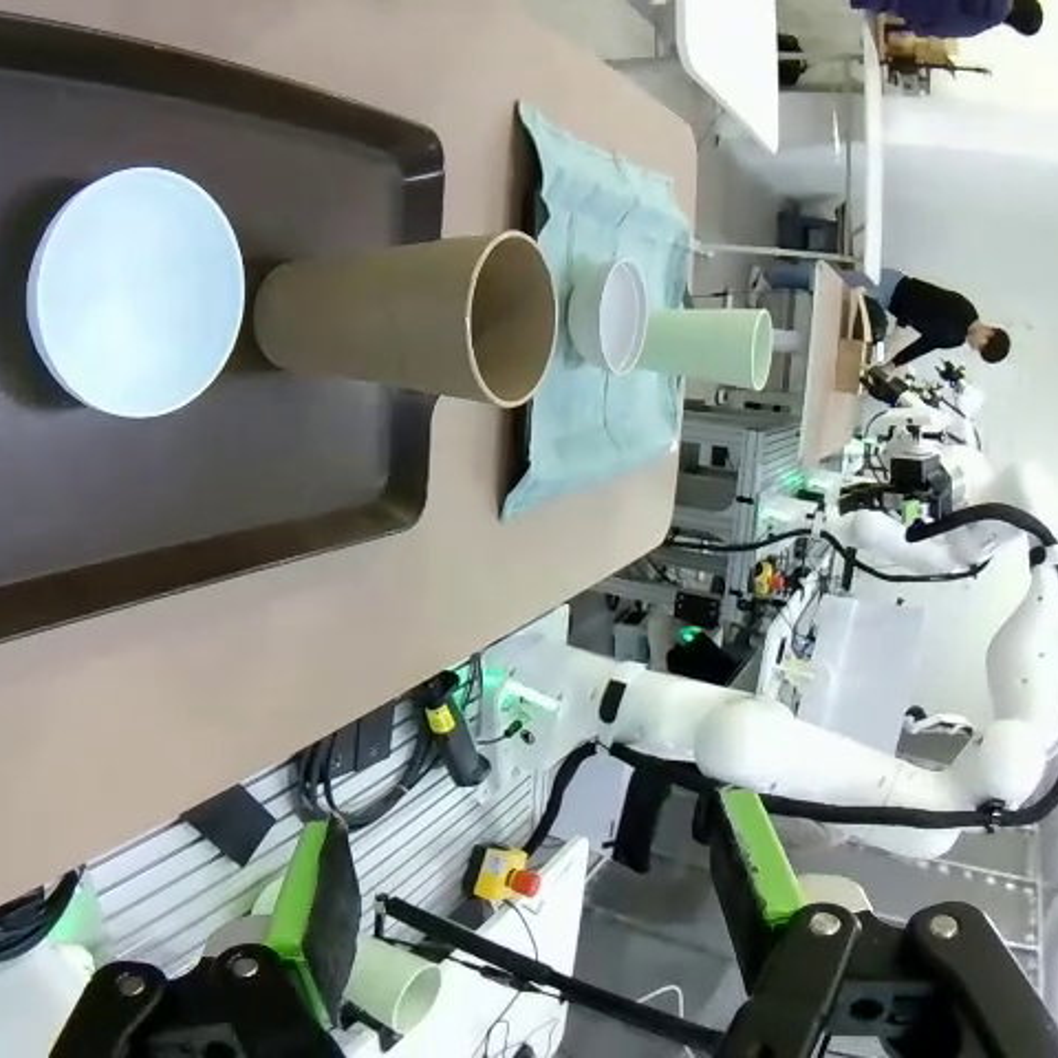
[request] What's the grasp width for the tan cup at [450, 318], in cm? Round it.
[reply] About 7 centimetres.
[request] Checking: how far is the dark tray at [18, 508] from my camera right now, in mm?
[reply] About 338 millimetres.
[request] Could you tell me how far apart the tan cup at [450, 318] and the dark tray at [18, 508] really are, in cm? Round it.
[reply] About 23 centimetres.
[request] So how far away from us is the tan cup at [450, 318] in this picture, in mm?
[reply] About 354 millimetres.
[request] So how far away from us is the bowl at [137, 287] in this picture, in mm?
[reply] About 333 millimetres.
